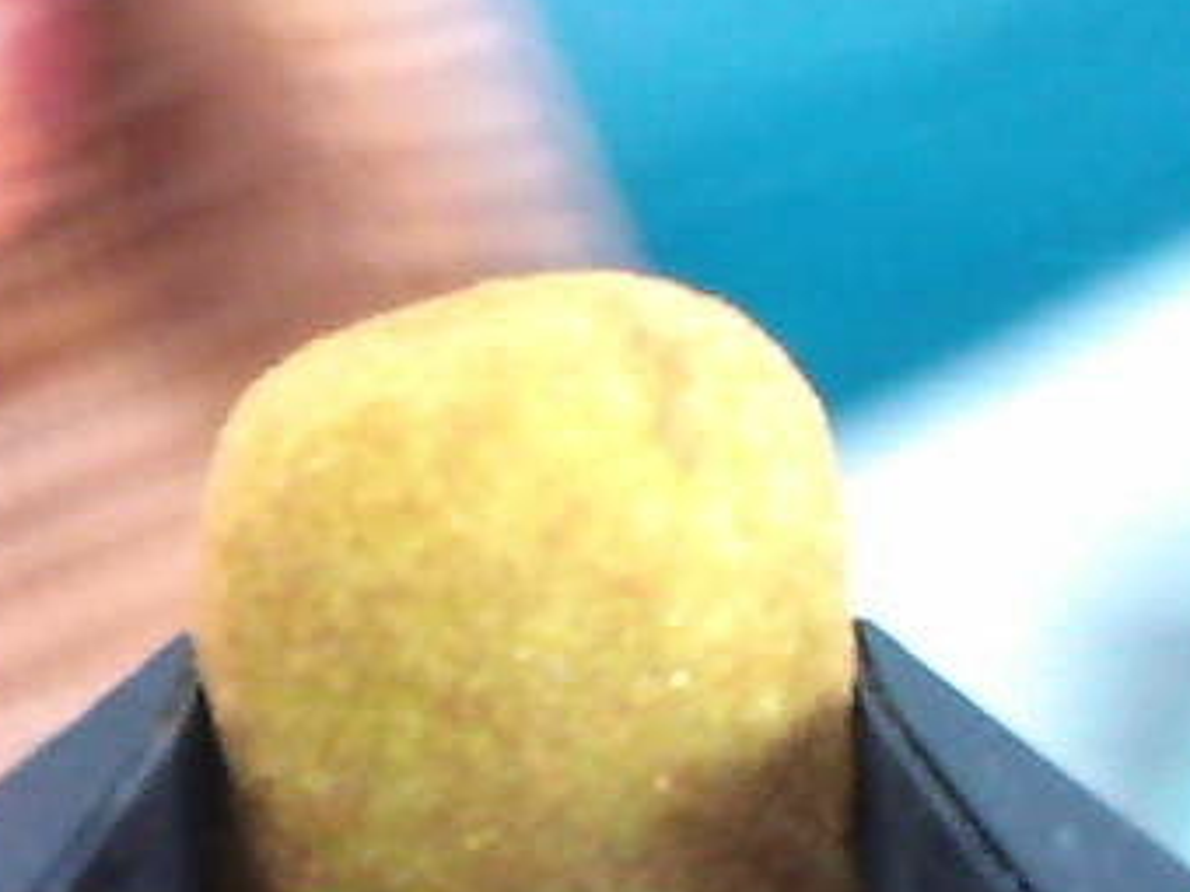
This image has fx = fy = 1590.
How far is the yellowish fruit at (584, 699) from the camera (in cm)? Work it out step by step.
True size ≈ 4.4 cm
Edge pixels: (208, 699), (855, 699)
Size in pixels = 855 - 208 = 647 px
Distance = focal length × true size / size in pixels = 1590 × 4.4 / 647 = 10.8 cm
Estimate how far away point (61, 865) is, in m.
0.088
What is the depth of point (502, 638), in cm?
9.9
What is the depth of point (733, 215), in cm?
30.7
